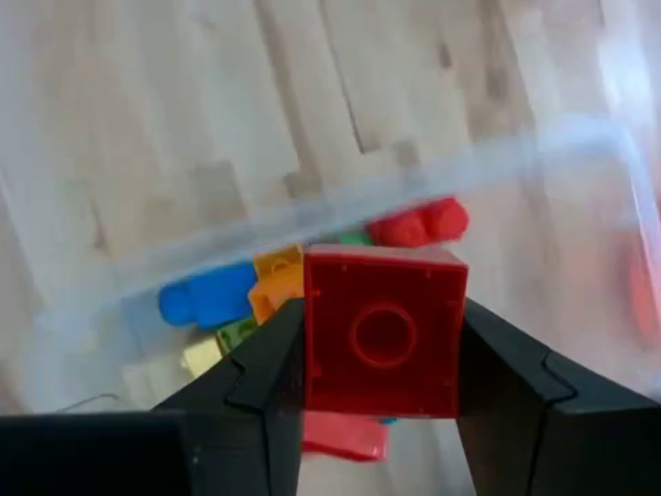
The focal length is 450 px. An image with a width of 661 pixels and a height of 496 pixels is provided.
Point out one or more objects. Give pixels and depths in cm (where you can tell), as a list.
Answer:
- red brick [382, 331]: 8.4 cm
- clear tray [562, 152]

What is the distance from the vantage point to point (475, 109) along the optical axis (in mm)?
338

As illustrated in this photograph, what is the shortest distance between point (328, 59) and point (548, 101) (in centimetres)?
18.2

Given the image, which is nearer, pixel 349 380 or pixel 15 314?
pixel 349 380

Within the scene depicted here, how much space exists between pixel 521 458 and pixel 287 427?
3.6 centimetres

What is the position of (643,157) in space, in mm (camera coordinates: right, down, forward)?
(271, -78, 379)

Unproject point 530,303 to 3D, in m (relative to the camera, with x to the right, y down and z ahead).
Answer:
(0.162, 0.045, 0.360)

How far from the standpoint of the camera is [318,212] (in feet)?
1.030

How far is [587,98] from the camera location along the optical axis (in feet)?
1.188

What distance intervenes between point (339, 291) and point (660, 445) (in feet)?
0.172

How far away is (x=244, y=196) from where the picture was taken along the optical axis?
0.302 metres

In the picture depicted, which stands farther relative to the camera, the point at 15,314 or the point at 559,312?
the point at 559,312

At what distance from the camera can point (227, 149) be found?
29.7cm

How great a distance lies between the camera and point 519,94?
347 millimetres

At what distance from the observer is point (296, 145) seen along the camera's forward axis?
0.308 meters

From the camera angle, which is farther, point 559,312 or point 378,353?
point 559,312

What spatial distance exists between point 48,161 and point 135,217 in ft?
0.192

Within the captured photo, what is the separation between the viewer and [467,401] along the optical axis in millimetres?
84
